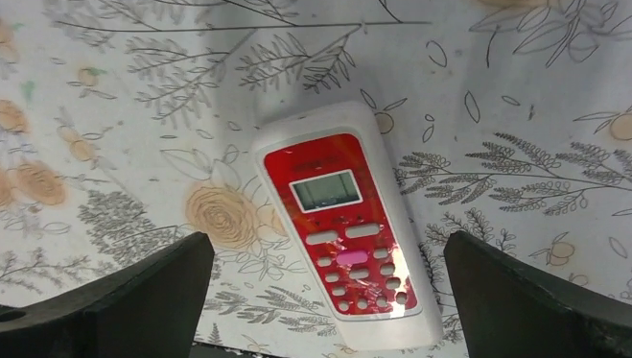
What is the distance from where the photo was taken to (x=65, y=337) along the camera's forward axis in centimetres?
7.0

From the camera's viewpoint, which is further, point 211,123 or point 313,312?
point 313,312

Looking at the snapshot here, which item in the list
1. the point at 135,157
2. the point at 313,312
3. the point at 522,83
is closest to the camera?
the point at 522,83

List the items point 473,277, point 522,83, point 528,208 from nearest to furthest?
1. point 473,277
2. point 522,83
3. point 528,208

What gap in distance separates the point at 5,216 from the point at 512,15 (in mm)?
290

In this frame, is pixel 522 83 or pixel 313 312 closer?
pixel 522 83

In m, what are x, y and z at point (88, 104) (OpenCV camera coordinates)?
(-0.106, -0.035, 0.197)

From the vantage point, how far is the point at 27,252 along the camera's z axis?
268 millimetres

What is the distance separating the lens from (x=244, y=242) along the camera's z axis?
8.66 inches

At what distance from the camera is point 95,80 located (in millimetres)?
189

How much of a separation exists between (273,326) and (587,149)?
191 millimetres

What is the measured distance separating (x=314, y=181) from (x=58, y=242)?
182 mm

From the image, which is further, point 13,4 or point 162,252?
point 13,4

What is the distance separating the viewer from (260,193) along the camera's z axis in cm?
20.1

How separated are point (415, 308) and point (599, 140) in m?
0.107

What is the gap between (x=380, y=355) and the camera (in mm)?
243

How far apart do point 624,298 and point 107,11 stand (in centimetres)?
25.9

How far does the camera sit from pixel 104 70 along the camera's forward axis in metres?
0.186

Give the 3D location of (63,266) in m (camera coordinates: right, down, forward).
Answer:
(-0.161, 0.056, 0.267)

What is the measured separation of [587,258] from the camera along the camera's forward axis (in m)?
0.178

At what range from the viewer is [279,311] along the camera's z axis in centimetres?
24.3

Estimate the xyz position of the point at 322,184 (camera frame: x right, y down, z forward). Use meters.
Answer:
(0.003, 0.002, 0.171)
